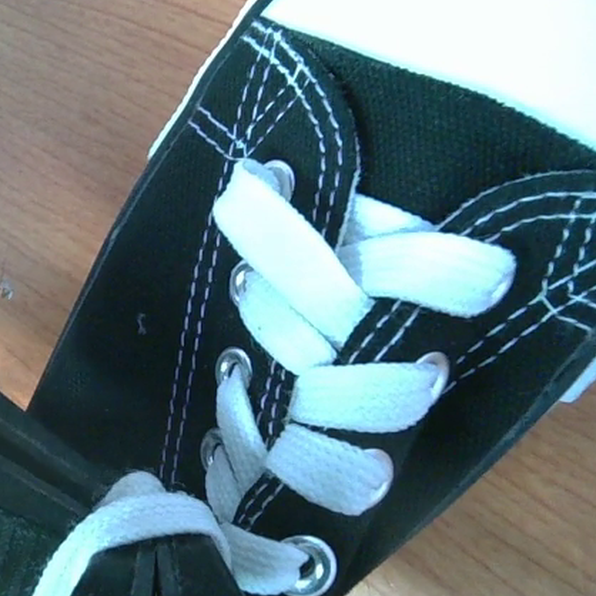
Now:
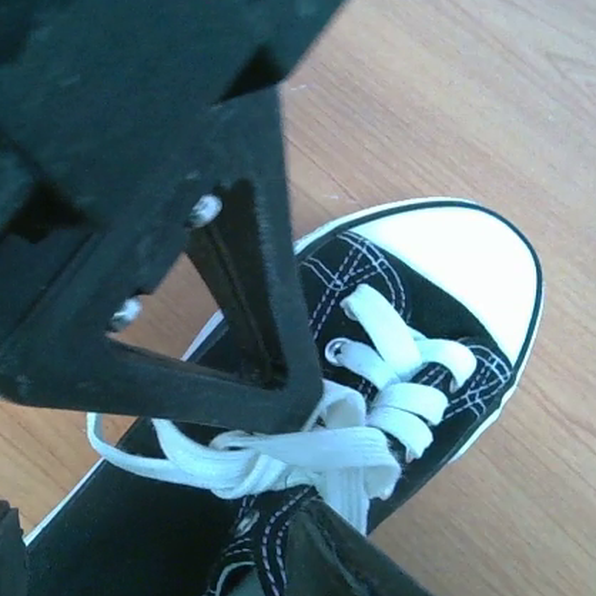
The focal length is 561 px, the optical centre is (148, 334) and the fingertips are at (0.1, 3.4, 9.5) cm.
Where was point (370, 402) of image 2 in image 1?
[282, 419]
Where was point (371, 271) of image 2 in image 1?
[287, 101]
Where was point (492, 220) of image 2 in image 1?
out of view
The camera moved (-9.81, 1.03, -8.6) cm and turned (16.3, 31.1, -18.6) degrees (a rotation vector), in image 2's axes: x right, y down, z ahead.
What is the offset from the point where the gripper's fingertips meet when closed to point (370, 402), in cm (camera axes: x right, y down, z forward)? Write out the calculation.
Match in image 1: (282, 419)
Lens distortion: small
With the camera's turn undone = (282, 419) rotated by (-16.3, -31.1, 18.6) degrees = (-99, 593)
Parallax in x = -99 − 370 = -469 px
Pixels from centre = -99 − 148 = -247 px
Depth = (focal length × move right − pixels from centre × move ahead) ÷ parallax = (561 × (-9.81) − (-247) × (-8.6)) ÷ (-469) = (-5503.41 − 2124.2) ÷ (-469) = -7627.61 ÷ (-469) = 16.3 cm
Right of the camera = (x − centre x) × depth ÷ focal length = (370 − 148) × 16.3 ÷ 561 = 6.5 cm
Down from the camera = (y − centre y) × depth ÷ focal length = (402 − 334) × 16.3 ÷ 561 = 2.0 cm
Offset = (right, down, depth) − fingertips = (6.5, 2.0, 16.3) − (0.1, 3.4, 9.5) = (6.4, -1.4, 6.8) cm
Between the fingers? no
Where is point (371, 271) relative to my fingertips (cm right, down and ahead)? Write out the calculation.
Match in image 1: (287, 101)
Lens distortion: small
With the camera's turn undone = (287, 101) rotated by (-16.3, -31.1, 18.6) degrees = (17, 278)
Parallax in x = 17 − 371 = -354 px
Pixels from centre = 17 − 148 = -131 px
Depth = (focal length × move right − pixels from centre × move ahead) ÷ parallax = (561 × (-9.81) − (-131) × (-8.6)) ÷ (-354) = (-5503.41 − 1126.6) ÷ (-354) = -6630.01 ÷ (-354) = 18.7 cm
Right of the camera = (x − centre x) × depth ÷ focal length = (371 − 148) × 18.7 ÷ 561 = 7.4 cm
Down from the camera = (y − centre y) × depth ÷ focal length = (271 − 334) × 18.7 ÷ 561 = -2.1 cm
Offset = (right, down, depth) − fingertips = (7.4, -2.1, 18.7) − (0.1, 3.4, 9.5) = (7.3, -5.5, 9.2) cm
Between the fingers? no
